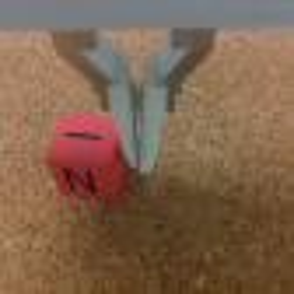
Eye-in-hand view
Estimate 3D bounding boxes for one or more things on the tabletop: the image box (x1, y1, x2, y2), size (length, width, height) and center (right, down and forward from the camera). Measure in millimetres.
- red cube: [46, 112, 130, 203]; [36, 35, 35]; [-32, 7, 211] mm

